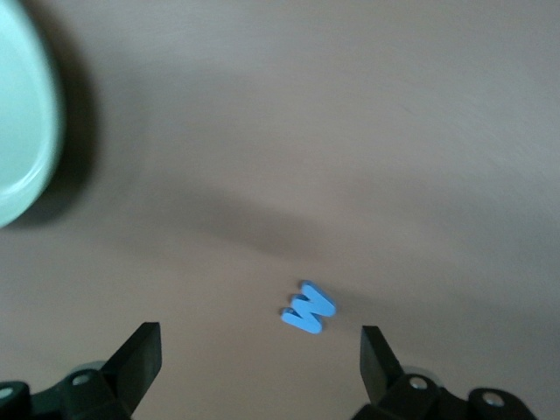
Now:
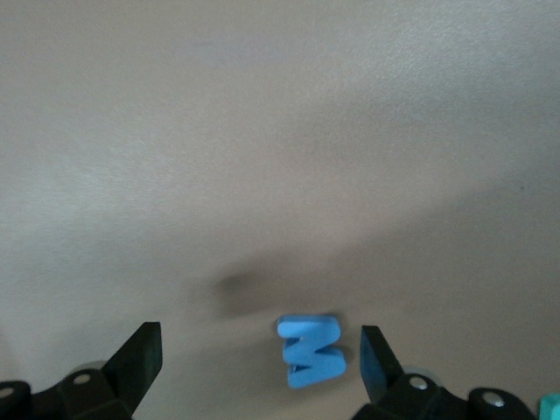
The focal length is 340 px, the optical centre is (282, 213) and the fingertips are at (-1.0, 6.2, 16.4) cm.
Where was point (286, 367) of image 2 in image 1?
[284, 306]
